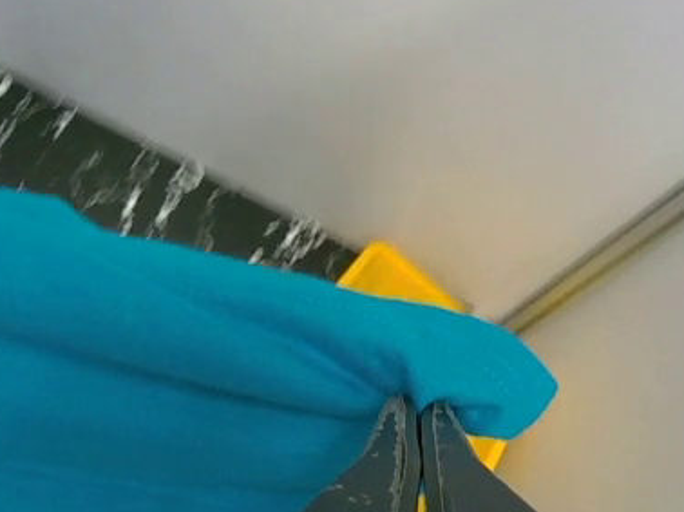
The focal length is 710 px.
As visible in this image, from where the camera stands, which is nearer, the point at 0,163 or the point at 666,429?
the point at 666,429

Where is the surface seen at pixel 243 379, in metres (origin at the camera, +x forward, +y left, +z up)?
(0.164, 0.022, -0.028)

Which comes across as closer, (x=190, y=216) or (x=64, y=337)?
(x=64, y=337)

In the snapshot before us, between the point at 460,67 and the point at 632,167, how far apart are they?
0.624 ft

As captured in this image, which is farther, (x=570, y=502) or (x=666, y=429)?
(x=570, y=502)

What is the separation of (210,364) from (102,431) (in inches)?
1.37

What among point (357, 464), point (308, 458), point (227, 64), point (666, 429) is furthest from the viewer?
point (227, 64)

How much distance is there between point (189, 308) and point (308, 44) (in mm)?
529

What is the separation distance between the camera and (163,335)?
0.168 m

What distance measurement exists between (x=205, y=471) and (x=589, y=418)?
56.8 centimetres

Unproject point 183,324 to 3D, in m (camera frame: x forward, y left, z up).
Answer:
(0.168, 0.036, -0.016)

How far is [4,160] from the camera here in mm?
738

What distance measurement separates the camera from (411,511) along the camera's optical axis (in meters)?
0.084

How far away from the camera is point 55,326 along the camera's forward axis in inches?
6.87

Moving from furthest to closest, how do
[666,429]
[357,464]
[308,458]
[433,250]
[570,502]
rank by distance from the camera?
1. [433,250]
2. [570,502]
3. [666,429]
4. [308,458]
5. [357,464]

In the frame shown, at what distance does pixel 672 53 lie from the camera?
1.834 feet

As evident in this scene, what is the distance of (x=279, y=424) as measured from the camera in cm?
16.7

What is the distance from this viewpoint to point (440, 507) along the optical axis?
84 mm

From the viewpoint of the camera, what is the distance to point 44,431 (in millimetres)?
178

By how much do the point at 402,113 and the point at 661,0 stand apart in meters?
0.250

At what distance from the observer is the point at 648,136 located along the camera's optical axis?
0.623m

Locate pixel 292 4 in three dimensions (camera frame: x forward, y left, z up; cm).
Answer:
(63.1, 4.0, 21.3)

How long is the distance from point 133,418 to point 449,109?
1.792 ft
